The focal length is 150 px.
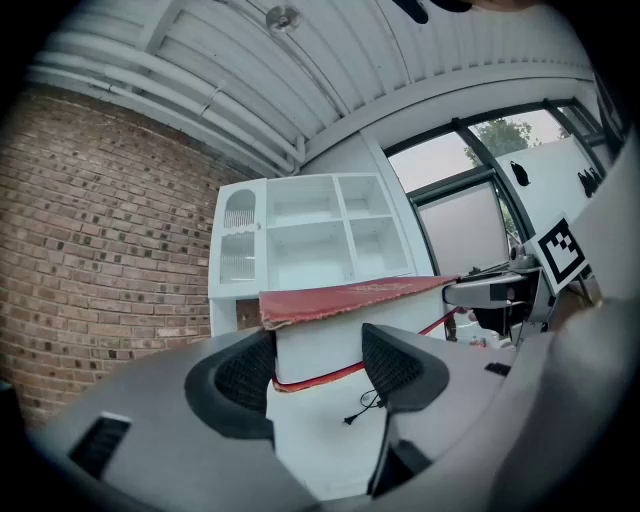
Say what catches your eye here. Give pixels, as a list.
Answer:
- book (350, 295)

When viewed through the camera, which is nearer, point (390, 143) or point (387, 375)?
point (387, 375)

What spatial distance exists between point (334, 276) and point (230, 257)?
0.600 metres

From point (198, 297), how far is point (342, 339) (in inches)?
39.68

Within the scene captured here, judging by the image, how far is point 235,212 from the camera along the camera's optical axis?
0.774 meters

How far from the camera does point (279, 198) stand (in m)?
0.984

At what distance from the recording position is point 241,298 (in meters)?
0.668

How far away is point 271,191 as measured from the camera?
908mm

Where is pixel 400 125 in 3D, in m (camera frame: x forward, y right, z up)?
(1.257, 0.913, 1.440)

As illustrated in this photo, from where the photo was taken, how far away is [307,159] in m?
1.672

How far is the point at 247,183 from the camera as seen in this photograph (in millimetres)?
796

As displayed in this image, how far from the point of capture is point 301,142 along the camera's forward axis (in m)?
1.496

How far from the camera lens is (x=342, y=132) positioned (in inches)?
54.36

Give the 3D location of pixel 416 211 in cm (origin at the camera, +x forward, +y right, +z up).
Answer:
(118.0, 86.9, 38.0)

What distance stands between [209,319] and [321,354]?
101.2 centimetres

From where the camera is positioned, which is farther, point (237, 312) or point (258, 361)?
point (237, 312)

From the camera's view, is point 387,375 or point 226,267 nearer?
point 387,375

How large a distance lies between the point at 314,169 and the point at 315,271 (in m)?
1.366
